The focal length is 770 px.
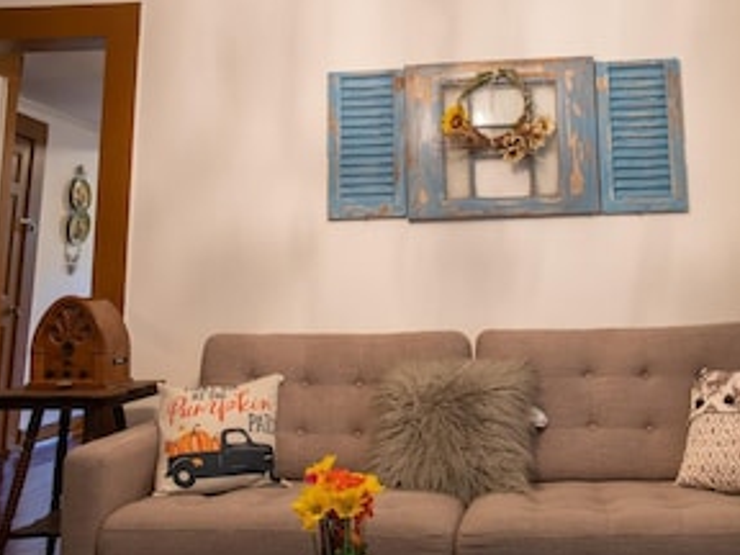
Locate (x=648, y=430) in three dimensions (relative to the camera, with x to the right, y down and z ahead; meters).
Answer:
(0.91, 0.49, 2.46)

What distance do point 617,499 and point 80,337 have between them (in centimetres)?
187

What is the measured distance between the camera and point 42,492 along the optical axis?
4.63 m

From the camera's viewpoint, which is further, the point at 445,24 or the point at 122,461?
the point at 445,24

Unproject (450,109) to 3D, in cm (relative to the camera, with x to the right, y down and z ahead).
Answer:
(32, -66, 292)

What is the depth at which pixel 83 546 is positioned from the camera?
230 centimetres

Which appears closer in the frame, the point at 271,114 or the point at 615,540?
the point at 615,540

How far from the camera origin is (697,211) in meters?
2.76

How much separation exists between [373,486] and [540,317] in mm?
1671

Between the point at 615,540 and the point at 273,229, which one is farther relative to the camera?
the point at 273,229

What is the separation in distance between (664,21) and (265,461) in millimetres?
2151

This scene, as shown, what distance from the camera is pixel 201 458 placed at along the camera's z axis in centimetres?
250

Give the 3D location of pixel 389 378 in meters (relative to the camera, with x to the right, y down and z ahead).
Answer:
(0.08, 0.32, 2.56)

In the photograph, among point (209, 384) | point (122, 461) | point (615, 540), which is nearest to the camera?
point (615, 540)

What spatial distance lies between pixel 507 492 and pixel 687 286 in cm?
107

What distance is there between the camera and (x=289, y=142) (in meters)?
3.16

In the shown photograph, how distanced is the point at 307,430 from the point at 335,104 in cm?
127

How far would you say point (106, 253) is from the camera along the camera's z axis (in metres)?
3.29

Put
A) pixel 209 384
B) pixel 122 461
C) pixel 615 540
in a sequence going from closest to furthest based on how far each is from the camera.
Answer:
pixel 615 540
pixel 122 461
pixel 209 384

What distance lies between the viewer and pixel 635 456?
8.02 feet

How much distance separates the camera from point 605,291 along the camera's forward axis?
9.31 ft

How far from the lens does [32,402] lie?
2.69 m

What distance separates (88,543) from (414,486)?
904 mm
